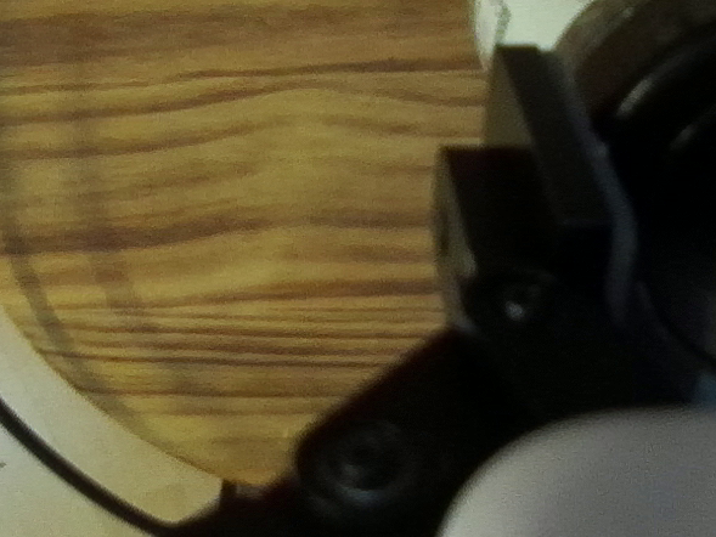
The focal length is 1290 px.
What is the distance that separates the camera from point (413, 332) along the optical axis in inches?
12.97

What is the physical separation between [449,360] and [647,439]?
1.38 inches

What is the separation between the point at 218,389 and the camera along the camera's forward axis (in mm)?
337

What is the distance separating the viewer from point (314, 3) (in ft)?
0.95

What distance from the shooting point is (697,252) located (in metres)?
0.16

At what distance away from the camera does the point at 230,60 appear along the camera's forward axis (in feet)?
0.97

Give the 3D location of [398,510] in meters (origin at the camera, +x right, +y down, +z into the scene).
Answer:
(0.003, 0.018, 0.101)

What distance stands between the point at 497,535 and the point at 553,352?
3.3 centimetres

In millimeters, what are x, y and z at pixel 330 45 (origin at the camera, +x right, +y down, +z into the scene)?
(-7, -52, 293)

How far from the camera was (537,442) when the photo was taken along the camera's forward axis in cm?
8.3

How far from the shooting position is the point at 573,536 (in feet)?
0.25

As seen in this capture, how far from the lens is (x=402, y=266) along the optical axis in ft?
1.05

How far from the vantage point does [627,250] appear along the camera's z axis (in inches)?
4.73

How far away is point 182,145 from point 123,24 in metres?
0.03

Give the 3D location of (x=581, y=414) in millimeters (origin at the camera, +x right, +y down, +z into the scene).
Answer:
(17, 11, 102)

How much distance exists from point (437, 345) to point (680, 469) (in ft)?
0.13
